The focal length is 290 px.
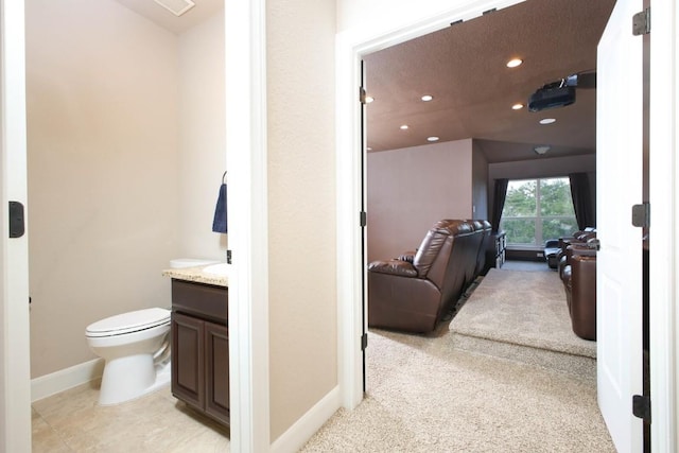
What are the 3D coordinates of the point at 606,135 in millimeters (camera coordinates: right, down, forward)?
(1358, -464, 1492)

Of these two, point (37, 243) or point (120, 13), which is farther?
point (120, 13)

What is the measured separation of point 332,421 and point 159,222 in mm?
2050

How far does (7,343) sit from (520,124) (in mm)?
5557

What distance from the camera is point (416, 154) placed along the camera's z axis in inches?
236

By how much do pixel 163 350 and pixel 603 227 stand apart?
114 inches

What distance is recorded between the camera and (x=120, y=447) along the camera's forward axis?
1.44m

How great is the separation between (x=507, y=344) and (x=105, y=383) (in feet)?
9.14

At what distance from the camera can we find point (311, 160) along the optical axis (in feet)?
4.86

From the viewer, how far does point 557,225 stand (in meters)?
7.70

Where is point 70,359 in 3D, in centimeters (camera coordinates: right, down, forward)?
(-183, 90, 200)

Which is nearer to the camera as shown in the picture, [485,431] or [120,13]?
[485,431]

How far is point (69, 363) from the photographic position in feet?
6.53

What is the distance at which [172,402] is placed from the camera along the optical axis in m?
1.80

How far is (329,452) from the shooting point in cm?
135

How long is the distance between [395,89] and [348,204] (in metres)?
2.25

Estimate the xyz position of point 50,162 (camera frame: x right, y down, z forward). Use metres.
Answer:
(-1.91, -0.42, 1.94)

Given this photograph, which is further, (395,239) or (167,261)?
(395,239)

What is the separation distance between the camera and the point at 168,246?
2.54 meters

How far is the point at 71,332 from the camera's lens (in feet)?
6.61

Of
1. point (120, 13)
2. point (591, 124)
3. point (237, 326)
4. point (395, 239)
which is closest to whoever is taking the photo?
point (237, 326)

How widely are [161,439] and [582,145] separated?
7735mm

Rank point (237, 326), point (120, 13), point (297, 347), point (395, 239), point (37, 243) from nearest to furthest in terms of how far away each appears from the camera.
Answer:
point (237, 326), point (297, 347), point (37, 243), point (120, 13), point (395, 239)
